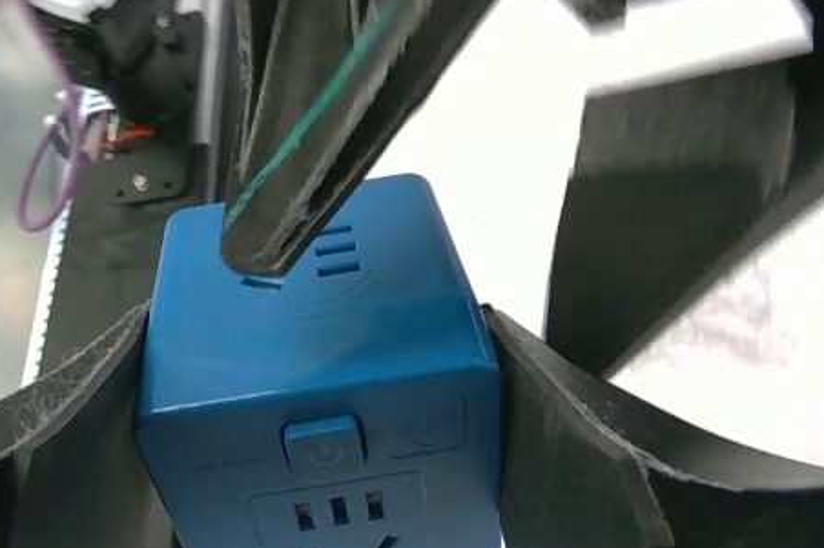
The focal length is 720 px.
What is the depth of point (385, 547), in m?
0.130
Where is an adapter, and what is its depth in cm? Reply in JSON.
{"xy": [321, 416], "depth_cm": 11.1}
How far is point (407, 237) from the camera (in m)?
0.136
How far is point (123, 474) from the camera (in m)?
0.110
